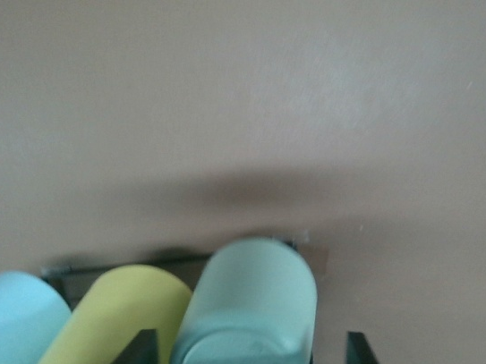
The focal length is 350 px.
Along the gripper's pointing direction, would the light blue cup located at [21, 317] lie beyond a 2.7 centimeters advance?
yes
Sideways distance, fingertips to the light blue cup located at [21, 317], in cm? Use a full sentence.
The left/right gap between the gripper fingers and the light blue cup located at [21, 317] measures 13.8 centimeters to the left.
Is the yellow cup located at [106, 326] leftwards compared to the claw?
yes
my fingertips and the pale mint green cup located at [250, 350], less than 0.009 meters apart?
no
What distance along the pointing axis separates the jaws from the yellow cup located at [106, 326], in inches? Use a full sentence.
In the pointing direction, the distance still to close between the jaws and the yellow cup located at [106, 326] is 0.3 inches.
